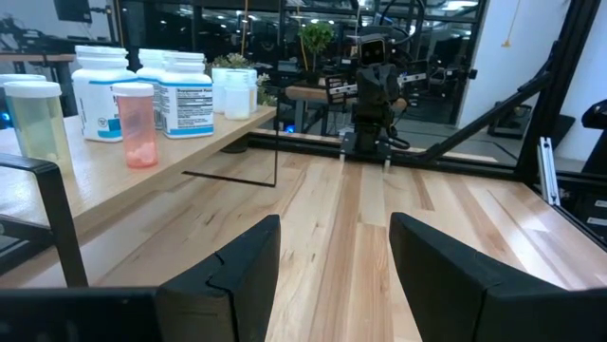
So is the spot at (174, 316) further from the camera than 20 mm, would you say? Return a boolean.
True

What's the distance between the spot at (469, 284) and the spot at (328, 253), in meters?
I get 0.349 m.

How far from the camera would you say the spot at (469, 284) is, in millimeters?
Depth: 62 mm.

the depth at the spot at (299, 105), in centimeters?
Estimated at 222.4 cm.

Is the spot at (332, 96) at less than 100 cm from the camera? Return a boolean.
True

